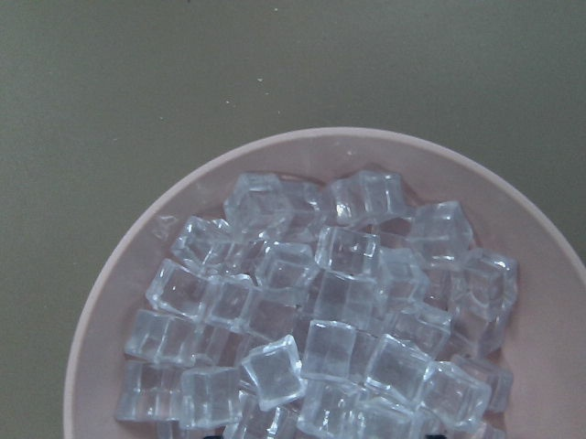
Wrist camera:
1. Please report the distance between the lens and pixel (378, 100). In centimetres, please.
approx. 26.9 centimetres
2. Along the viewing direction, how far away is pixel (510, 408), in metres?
approx. 0.195 metres
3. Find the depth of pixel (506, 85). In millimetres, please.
approx. 268 millimetres
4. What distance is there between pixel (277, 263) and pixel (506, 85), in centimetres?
approx. 19.2 centimetres
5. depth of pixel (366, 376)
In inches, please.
approx. 7.3 inches
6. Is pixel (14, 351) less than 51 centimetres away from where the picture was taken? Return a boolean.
true
